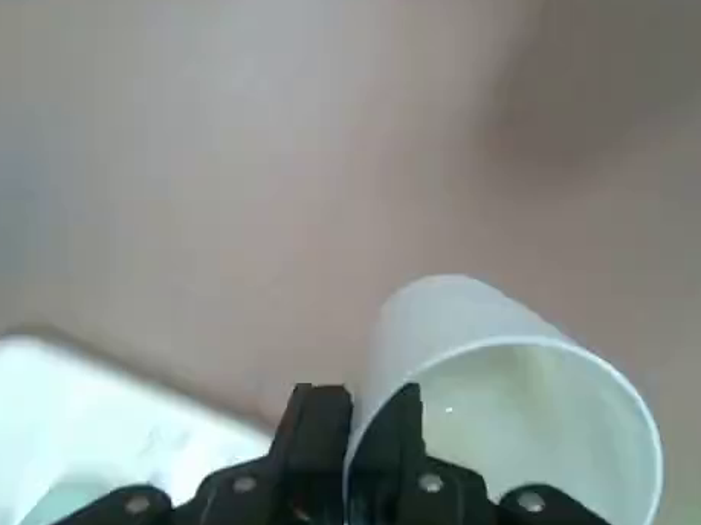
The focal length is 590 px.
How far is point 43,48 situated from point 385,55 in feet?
0.590

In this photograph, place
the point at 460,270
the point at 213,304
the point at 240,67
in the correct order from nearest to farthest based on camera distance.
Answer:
the point at 240,67
the point at 460,270
the point at 213,304

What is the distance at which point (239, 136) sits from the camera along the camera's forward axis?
0.328 metres

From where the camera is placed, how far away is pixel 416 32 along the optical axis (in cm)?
29.2

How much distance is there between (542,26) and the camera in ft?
0.932

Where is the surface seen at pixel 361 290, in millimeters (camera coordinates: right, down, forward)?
(7, 17, 369)

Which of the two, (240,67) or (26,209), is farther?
(26,209)

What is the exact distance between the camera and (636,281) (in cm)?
34.8

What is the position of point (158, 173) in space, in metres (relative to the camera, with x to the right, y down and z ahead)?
(-0.109, -0.051, 0.344)

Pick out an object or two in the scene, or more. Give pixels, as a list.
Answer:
- white cup [515, 425]

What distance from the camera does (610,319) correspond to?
1.191 ft

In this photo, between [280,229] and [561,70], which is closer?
[561,70]

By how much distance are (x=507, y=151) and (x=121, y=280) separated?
0.815 feet

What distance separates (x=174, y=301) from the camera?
0.385 meters

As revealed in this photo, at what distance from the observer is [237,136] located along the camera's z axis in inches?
12.92

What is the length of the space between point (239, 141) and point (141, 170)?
61 millimetres

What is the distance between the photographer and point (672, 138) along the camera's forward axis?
0.999ft

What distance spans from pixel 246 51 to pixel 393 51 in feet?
0.250
